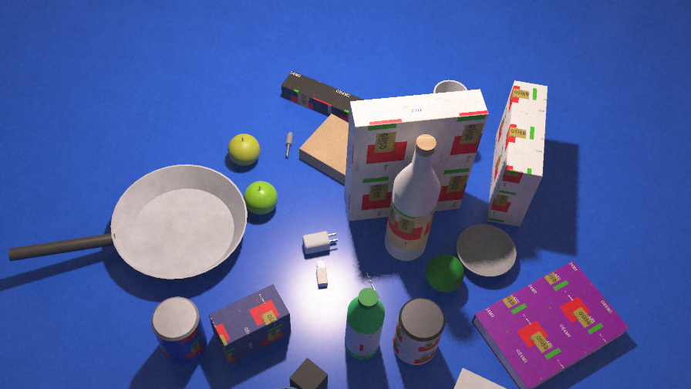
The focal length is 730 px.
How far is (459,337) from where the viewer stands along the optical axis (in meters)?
1.24

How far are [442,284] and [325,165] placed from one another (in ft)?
1.08

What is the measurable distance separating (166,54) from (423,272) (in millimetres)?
742

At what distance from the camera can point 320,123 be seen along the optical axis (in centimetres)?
148.7

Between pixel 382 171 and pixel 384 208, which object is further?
pixel 384 208

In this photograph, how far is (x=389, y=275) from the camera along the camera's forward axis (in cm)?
129.8

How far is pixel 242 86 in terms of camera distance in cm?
153.5

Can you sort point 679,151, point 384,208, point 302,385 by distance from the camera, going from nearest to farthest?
1. point 302,385
2. point 384,208
3. point 679,151

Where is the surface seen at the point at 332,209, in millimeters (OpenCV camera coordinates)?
(-26, 28, 1371)

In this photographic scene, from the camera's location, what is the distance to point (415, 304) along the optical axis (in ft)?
3.77

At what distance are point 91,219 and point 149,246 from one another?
129 mm

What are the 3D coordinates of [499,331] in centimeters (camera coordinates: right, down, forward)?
(25.7, 22.9, 121.2)

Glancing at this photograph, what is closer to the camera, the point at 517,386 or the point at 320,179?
the point at 517,386

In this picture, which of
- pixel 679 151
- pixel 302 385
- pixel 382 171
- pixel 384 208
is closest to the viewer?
pixel 302 385

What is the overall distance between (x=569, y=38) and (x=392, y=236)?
0.71 m

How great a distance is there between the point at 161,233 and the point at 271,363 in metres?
0.32

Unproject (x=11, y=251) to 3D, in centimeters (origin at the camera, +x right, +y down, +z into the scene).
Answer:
(-55.8, 9.5, 121.4)

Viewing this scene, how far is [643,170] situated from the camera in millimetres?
1450

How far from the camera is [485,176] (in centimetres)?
142.8

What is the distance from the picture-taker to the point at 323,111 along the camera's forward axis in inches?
58.70

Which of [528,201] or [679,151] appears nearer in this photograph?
[528,201]

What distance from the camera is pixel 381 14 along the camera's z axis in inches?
65.86

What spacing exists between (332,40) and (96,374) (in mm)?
861
